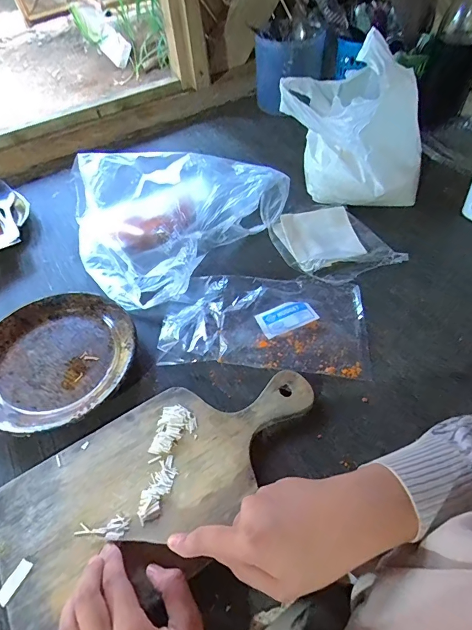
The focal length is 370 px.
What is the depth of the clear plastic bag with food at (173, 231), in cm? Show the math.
Endpoints: (76, 202), (287, 200)
Physical span ≈ 31.2 cm
Span in the image = √((287 - 76)² + (202 - 200)²) = 211 px
Depth = focal length · physical span / span in the image = 370 · 31.2 / 211 = 54.7 cm
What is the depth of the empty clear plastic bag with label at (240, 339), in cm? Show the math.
Endpoints: (164, 316), (366, 331)
Physical span ≈ 25.2 cm
Span in the image = √((366 - 164)² + (331 - 316)²) = 203 px
Depth = focal length · physical span / span in the image = 370 · 25.2 / 203 = 45.9 cm
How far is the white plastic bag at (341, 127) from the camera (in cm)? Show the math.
Endpoints: (373, 28), (373, 206)
Physical span ≈ 27.5 cm
Span in the image = 206 - 28 = 178 px
Depth = focal length · physical span / span in the image = 370 · 27.5 / 178 = 57.2 cm
